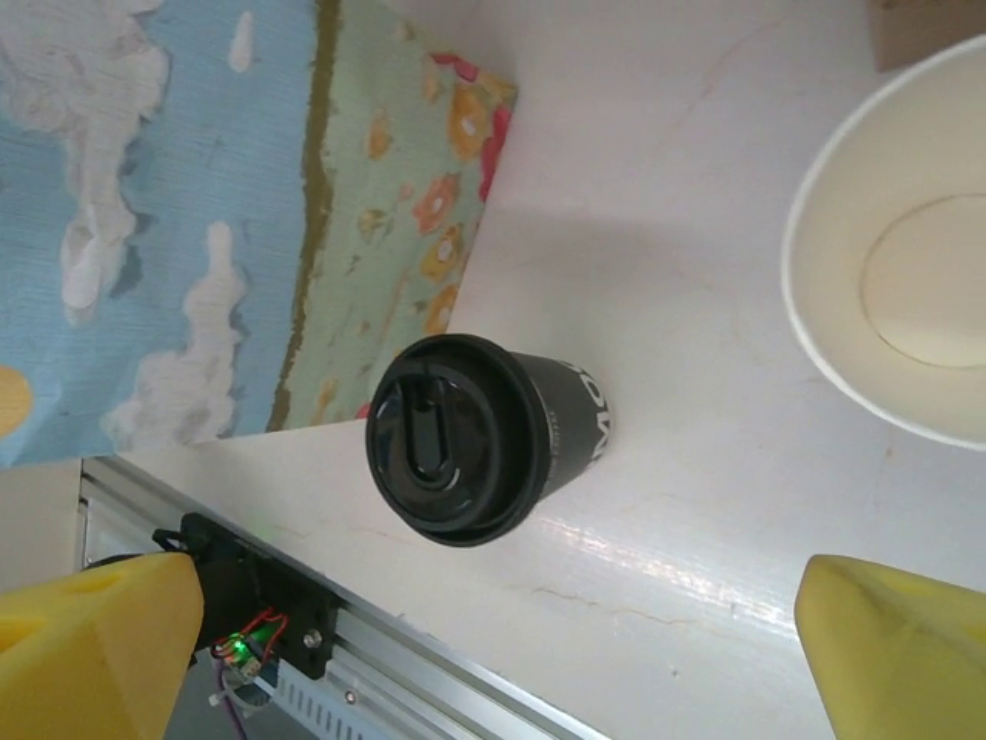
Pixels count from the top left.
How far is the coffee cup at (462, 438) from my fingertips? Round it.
6 inches
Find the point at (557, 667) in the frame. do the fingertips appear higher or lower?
higher
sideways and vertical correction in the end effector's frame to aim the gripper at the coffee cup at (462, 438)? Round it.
left 1 inch, then down 2 inches
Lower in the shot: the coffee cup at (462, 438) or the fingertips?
the fingertips
